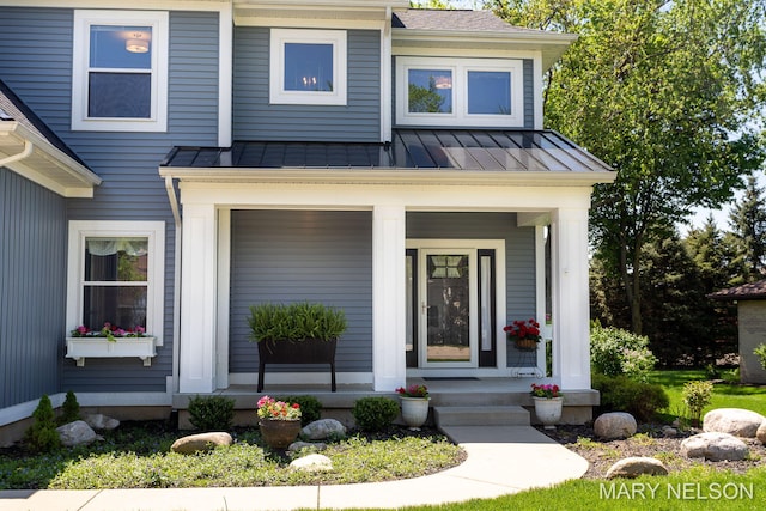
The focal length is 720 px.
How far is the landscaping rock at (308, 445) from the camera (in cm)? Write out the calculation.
Opposite edges: (288, 447), (327, 446)
Real span ≈ 39.0 cm
Apparent span = √((327 − 288)² + (447 − 446)²) = 39 px
Distance = focal length × real span / apparent span = 720 × 39.0 / 39 = 720.0 cm
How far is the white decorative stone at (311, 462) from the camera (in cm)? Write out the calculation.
Opposite edges: (289, 464), (332, 464)
Real span ≈ 38.7 cm
Apparent span = 332 − 289 = 43 px
Distance = focal length × real span / apparent span = 720 × 38.7 / 43 = 648.0 cm
